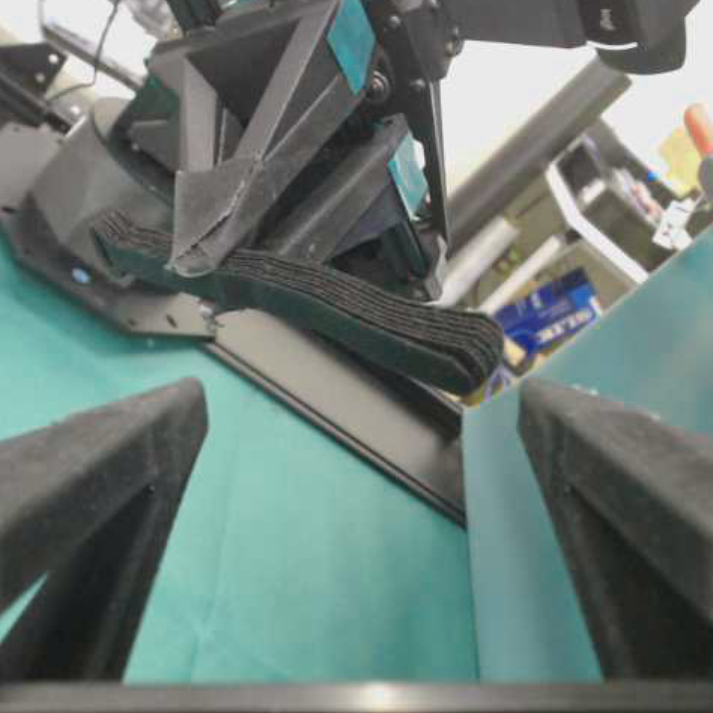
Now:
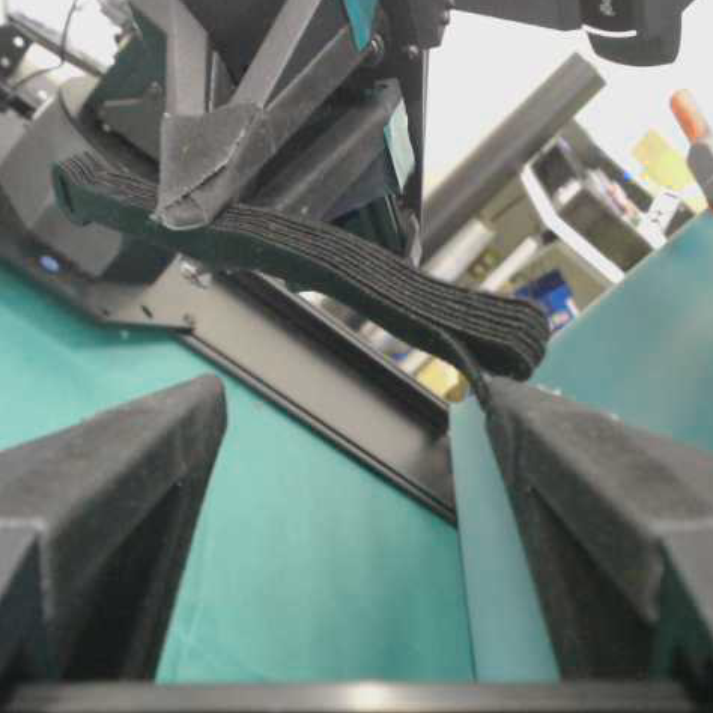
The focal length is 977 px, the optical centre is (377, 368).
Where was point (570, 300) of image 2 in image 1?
[594, 298]
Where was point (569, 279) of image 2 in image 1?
[593, 277]
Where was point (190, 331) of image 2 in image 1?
[212, 340]
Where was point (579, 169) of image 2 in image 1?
[604, 168]
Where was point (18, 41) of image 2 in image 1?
[53, 58]
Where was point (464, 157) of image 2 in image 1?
[489, 155]
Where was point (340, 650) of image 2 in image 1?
[349, 646]
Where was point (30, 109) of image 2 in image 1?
[64, 123]
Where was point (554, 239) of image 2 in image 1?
[578, 239]
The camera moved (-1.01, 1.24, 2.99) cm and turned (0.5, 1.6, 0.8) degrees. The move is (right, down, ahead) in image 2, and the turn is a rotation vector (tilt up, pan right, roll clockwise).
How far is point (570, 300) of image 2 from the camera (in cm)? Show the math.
Match in image 1: (594, 298)
Lens distortion: small
With the camera's turn undone = (594, 298) rotated by (-0.5, -1.6, -0.8) degrees = (564, 304)
Disparity in x = 564 - 570 = -6 px, too small to triangulate
Estimated depth: about 264.9 cm
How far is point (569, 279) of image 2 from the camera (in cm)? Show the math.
Match in image 1: (593, 277)
Lens distortion: small
With the camera's turn undone = (593, 277) rotated by (-0.5, -1.6, -0.8) degrees = (563, 283)
Disparity in x = 563 - 569 = -6 px, too small to triangulate
Estimated depth: about 270.0 cm
